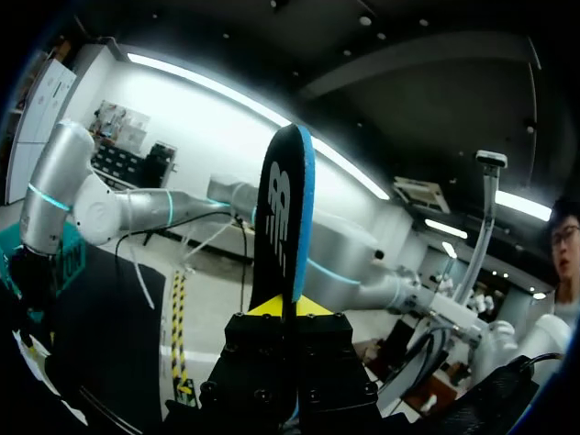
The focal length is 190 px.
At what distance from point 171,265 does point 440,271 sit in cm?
767.5

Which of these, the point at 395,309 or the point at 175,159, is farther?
the point at 175,159

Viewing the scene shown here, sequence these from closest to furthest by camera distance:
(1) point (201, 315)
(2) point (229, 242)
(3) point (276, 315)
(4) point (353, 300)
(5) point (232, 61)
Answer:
(3) point (276, 315)
(4) point (353, 300)
(1) point (201, 315)
(5) point (232, 61)
(2) point (229, 242)

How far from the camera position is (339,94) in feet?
8.47

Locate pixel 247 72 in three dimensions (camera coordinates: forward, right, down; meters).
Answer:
(2.321, -0.659, -2.228)

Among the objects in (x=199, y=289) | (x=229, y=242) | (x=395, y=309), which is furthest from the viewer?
(x=229, y=242)

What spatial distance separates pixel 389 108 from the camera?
90.71 inches

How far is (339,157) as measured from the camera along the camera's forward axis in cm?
329.3

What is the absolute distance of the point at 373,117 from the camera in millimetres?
2724

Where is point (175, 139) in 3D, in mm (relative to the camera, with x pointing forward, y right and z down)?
(2372, -1709, -1171)

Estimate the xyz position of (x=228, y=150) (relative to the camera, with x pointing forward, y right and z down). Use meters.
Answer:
(2.791, -0.950, -1.054)

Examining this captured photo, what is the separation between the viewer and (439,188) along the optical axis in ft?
7.75

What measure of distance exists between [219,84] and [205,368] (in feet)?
10.47

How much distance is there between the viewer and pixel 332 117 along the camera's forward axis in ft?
10.09

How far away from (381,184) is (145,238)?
4.53m

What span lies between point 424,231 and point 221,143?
6519 millimetres

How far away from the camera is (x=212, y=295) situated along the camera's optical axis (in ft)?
6.55

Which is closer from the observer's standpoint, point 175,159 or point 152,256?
point 152,256

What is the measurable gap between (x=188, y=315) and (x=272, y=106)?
2836mm

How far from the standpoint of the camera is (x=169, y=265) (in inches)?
81.29

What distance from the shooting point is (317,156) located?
11.424ft

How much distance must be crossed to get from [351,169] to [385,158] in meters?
1.01

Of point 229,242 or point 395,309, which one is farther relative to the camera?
point 229,242
